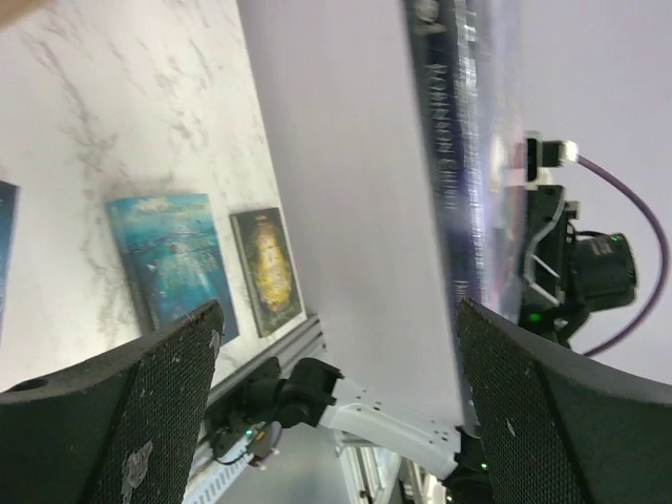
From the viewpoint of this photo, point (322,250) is 35.2 inches away.
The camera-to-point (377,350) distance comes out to 35.3 inches.
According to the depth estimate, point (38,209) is 15.6 inches from the camera.
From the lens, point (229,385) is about 24.0 inches away.
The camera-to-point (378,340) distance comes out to 35.1 inches.
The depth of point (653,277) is 27.7 inches.
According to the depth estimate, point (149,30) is 22.8 inches from the camera.
